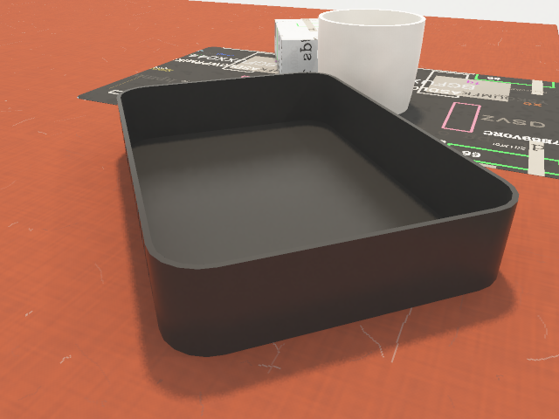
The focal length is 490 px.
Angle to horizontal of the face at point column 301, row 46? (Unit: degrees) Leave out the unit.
90
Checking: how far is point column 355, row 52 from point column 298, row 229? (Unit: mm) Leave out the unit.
169
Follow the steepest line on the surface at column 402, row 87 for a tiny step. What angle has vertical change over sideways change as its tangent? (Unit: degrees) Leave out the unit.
85
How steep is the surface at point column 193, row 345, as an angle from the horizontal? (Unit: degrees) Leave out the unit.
90
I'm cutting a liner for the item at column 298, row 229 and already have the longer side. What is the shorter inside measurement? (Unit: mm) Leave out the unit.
137
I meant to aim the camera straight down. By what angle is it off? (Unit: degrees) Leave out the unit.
60
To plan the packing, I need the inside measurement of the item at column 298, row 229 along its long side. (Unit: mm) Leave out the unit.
197
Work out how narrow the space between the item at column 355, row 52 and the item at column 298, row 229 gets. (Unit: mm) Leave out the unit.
21
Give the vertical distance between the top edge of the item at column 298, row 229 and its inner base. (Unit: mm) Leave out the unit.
34
